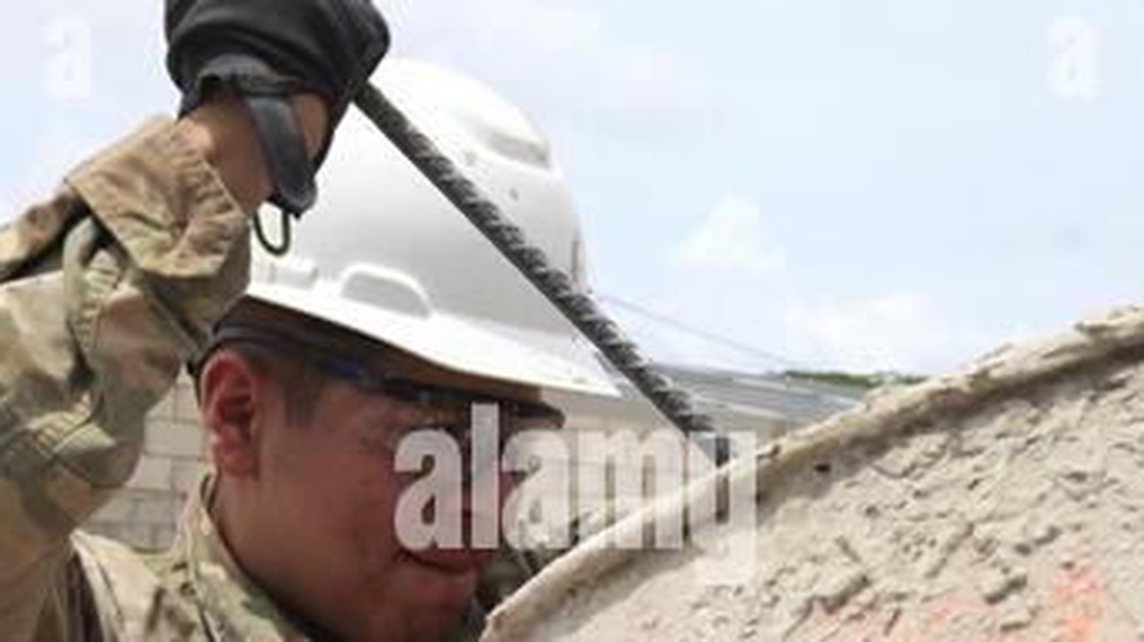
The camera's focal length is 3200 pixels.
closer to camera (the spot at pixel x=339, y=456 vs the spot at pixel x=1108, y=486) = spot at pixel x=1108, y=486
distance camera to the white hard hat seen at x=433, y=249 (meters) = 1.70
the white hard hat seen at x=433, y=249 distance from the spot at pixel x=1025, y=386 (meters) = 0.72
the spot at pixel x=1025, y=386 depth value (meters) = 1.02
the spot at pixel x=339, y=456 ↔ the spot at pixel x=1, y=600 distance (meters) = 0.30
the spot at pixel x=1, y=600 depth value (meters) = 1.32
